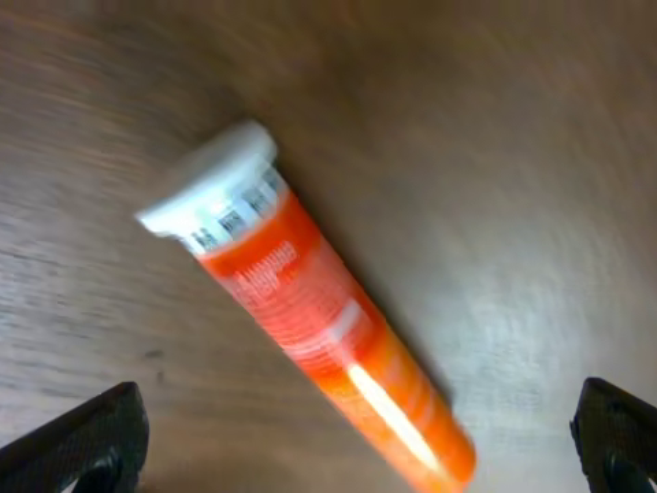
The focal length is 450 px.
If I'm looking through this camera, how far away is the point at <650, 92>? 11.6 cm.
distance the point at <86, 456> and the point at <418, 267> 9.9 cm.
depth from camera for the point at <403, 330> 15.3 cm.
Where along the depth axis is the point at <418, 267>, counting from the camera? 14.2 cm.
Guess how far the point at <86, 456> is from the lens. 7.9 cm.
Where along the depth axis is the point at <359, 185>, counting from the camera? 12.9 cm.
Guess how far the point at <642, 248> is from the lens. 13.9 cm.
